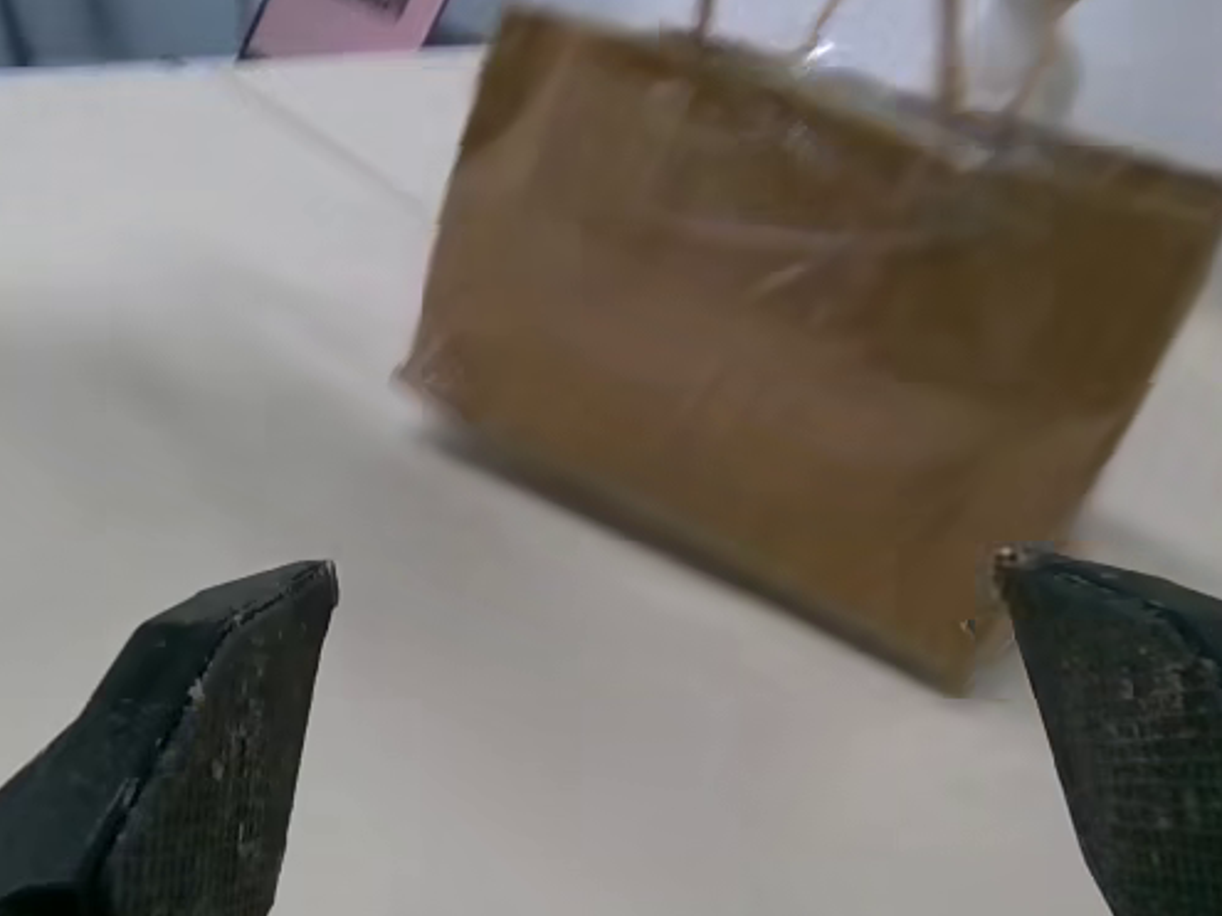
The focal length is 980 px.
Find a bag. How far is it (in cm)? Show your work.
Position in the image: (840, 329)
Opposite edges: (471, 109), (1111, 446)
Size in pixels = sqrt((1111 - 471)^2 + (446 - 109)^2) = 723 px
True size ≈ 20.9 cm
Distance = focal length * true size / size in pixels = 980 * 20.9 / 723 = 28.3 cm
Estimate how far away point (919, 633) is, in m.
0.27
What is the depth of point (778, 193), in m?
0.27
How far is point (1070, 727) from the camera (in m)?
0.09
